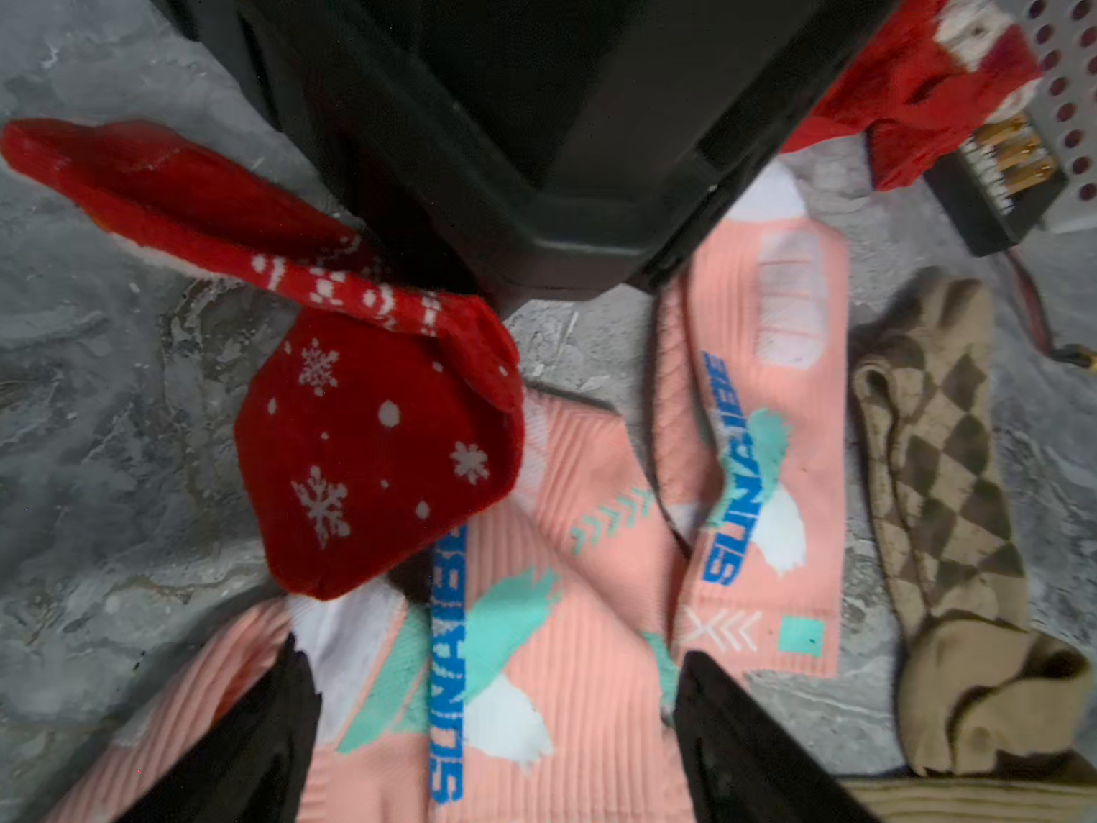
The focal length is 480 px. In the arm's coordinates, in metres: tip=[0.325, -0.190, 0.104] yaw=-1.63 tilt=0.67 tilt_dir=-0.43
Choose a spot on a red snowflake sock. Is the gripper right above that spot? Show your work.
Red snowflake sock: pixel (382, 411)
Going straight down, the gripper lands at: (452, 614)
Gap right in the image ≈ -0.022 m
Gap up in the image ≈ 0.056 m
Image right, in the arm's axes = (cos(yaw), sin(yaw)) = (cos(-1.63), sin(-1.63)) = (-0.059, -0.998)
Image up, in the arm's axes = (-sin(yaw), cos(yaw)) = (0.998, -0.059)
Move = gap right × image right + gap up × image up = -0.022 × (-0.059, -0.998) + 0.056 × (0.998, -0.059) = (0.057, 0.019) m
Target = tip + move = (0.325, -0.190) + (0.057, 0.019) = (0.382, -0.171) m
Distance to move = √(0.057² + 0.019²) = 0.060 m
Lined up (within 0.02 m)? 0.060 ≥ 0.02, so no
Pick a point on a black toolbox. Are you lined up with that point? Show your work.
Black toolbox: pixel (540, 142)
Going straight down, the gripper lands at: (452, 614)
Gap right in the image ≈ -0.001 m
Gap up in the image ≈ 0.086 m
Image right, in the arm's axes = (cos(yaw), sin(yaw)) = (cos(-1.63), sin(-1.63)) = (-0.059, -0.998)
Image up, in the arm's axes = (-sin(yaw), cos(yaw)) = (0.998, -0.059)
Move = gap right × image right + gap up × image up = -0.001 × (-0.059, -0.998) + 0.086 × (0.998, -0.059) = (0.086, -0.004) m
Target = tip + move = (0.325, -0.190) + (0.086, -0.004) = (0.411, -0.194) m
Distance to move = √(0.086² + (-0.004)²) = 0.086 m
Lined up (within 0.02 m)? 0.086 ≥ 0.02, so no
